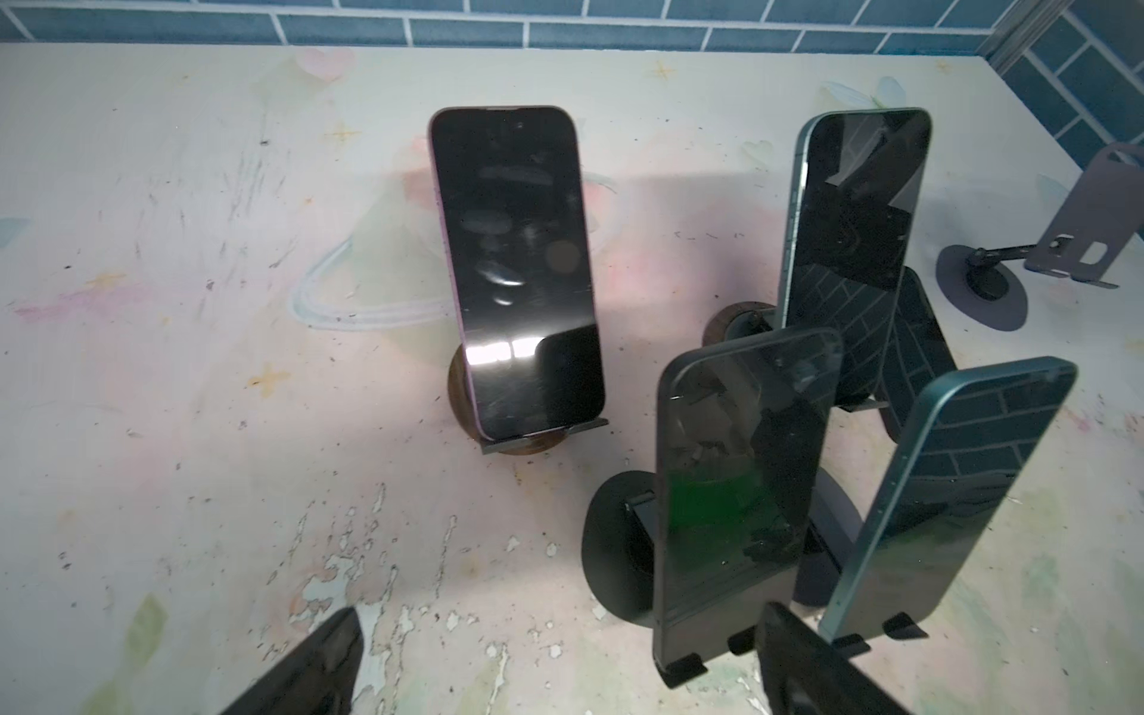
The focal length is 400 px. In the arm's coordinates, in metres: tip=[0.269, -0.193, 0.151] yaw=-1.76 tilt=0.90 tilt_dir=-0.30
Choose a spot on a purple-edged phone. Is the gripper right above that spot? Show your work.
Purple-edged phone: at (517, 271)
Spot straight below the gripper: (517, 603)
Gap right in the picture: about -0.010 m
Gap up in the picture: about 0.140 m
Picture right, in the arm's axes = (cos(yaw), sin(yaw)) = (cos(-1.76), sin(-1.76)) = (-0.188, -0.982)
Picture up, in the arm's axes = (-sin(yaw), cos(yaw)) = (0.982, -0.188)
Move = gap right * picture right + gap up * picture up = -0.010 * (-0.188, -0.982) + 0.140 * (0.982, -0.188) = (0.139, -0.017) m
Goal = tip + move = (0.269, -0.193) + (0.139, -0.017) = (0.408, -0.210) m
Distance to move = sqrt(0.139^2 + (-0.017)^2) = 0.140 m
Lined up (within 0.02 m)? 0.140 >= 0.02, so no
